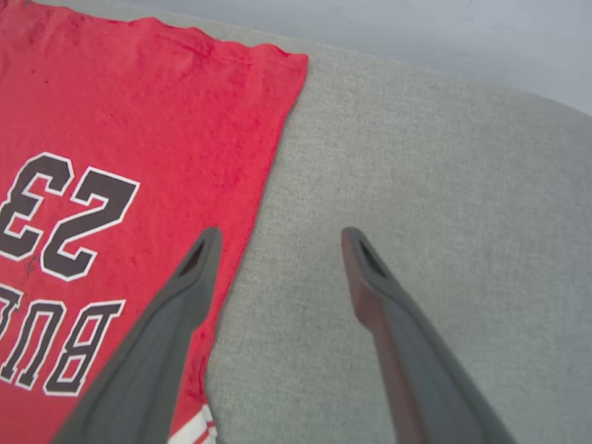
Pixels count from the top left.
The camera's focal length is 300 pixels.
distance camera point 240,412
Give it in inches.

about 7.7 inches

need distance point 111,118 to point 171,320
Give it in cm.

about 22.6 centimetres

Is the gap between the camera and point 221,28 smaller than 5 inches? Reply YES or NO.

NO

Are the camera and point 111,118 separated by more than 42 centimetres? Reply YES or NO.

NO

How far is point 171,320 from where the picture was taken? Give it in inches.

about 2.8 inches

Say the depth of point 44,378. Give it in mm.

about 187 millimetres

